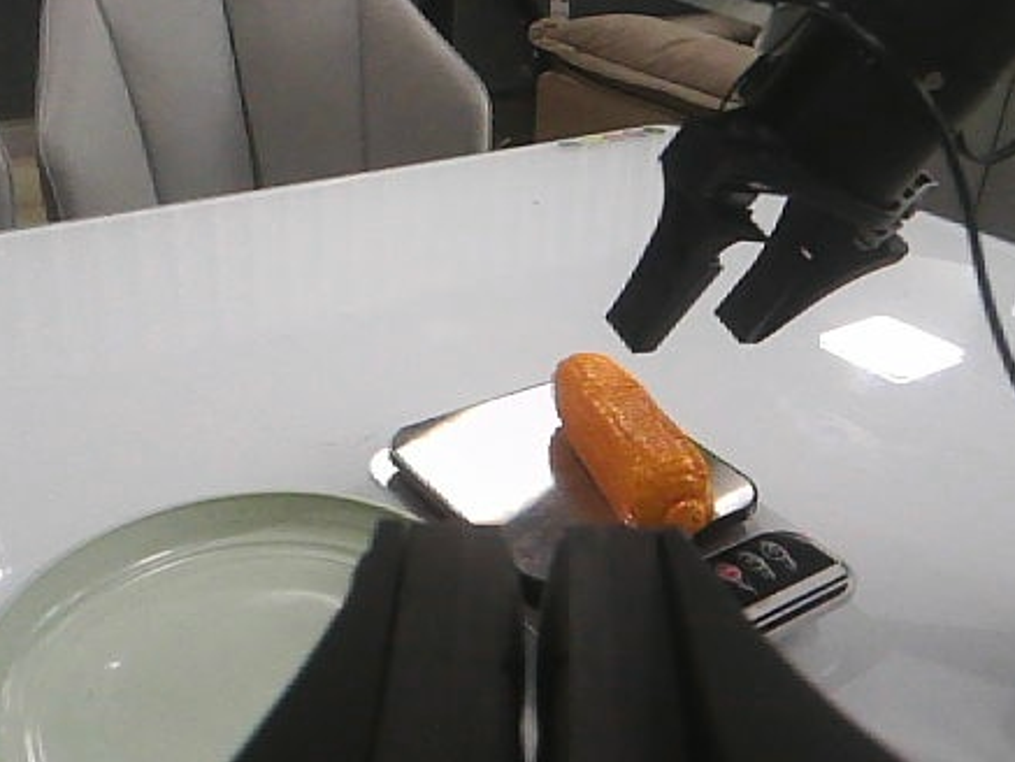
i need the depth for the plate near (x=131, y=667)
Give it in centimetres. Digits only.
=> 45.0
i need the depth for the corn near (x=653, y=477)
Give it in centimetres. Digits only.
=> 47.6
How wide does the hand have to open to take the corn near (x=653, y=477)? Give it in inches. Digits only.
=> 1.7
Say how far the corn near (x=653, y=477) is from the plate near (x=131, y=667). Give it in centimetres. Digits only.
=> 22.2
